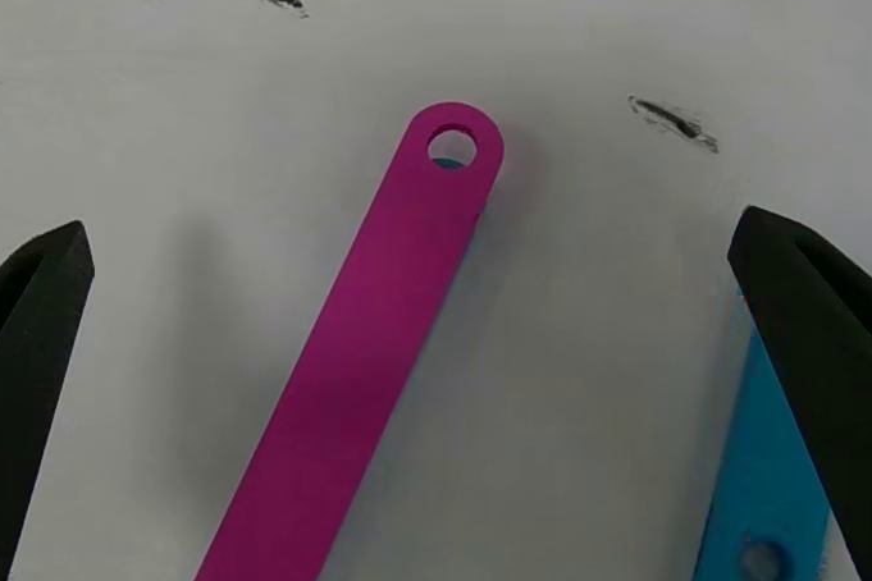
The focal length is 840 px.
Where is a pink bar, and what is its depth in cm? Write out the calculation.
Pixel: (286, 512)
Opposite edges: (281, 397), (377, 442)
Size in pixels = √((377 - 281)² + (442 - 397)²) = 106 px
Physical size ≈ 1.9 cm
Distance from the camera = focal length × physical size / size in pixels = 840 × 1.9 / 106 = 15.1 cm
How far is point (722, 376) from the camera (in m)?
0.16
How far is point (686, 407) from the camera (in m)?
0.16
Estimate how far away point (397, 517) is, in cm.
15.8
